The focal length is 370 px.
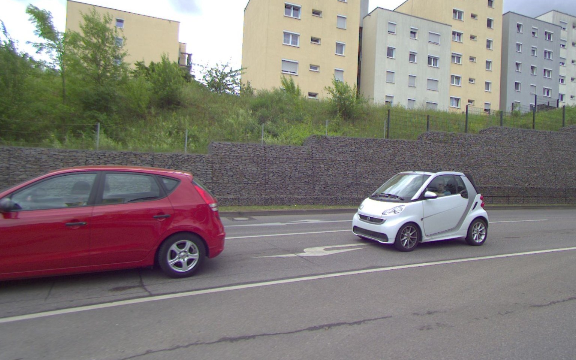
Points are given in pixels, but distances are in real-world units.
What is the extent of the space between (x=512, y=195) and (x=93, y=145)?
18744 mm

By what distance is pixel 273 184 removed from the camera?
14222mm

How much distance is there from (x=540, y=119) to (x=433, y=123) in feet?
24.1

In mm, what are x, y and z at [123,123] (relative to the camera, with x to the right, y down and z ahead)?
(-6773, -2245, 15466)

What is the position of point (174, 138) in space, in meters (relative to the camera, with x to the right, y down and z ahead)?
(-4.59, -1.63, 15.11)

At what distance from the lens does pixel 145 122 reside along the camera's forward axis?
16.0 metres

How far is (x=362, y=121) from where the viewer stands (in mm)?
18802

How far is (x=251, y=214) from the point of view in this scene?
11.1 meters

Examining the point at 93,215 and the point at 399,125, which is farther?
the point at 399,125

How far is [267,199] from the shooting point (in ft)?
45.4

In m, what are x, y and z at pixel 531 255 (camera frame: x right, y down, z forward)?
(4.32, 1.29, 6.40)

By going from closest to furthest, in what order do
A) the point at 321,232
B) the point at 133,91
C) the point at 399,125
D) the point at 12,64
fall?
the point at 321,232 < the point at 12,64 < the point at 133,91 < the point at 399,125

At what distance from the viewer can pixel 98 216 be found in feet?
15.3

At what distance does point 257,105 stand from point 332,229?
36.7 feet

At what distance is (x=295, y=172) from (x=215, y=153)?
3.18 m

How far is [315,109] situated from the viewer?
773 inches

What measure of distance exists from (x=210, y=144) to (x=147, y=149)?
215 cm

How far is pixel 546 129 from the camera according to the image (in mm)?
19540

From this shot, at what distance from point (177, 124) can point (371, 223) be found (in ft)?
35.9

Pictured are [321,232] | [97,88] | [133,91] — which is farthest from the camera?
[133,91]

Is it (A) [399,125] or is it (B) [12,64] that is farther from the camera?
(A) [399,125]

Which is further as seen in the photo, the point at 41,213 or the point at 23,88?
the point at 23,88

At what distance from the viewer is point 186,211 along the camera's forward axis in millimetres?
5107
